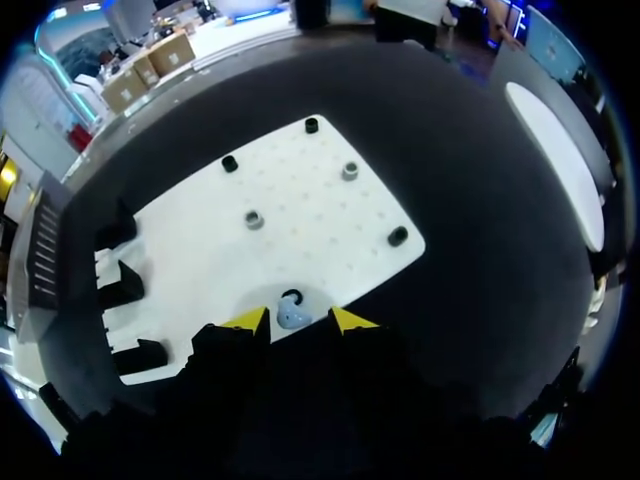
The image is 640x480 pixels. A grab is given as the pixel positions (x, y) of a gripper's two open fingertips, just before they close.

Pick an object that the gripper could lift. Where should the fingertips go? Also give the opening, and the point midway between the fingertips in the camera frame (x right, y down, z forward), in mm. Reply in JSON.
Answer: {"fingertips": [[277, 297], [320, 329]], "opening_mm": 33, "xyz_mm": [-6, 49, 122]}

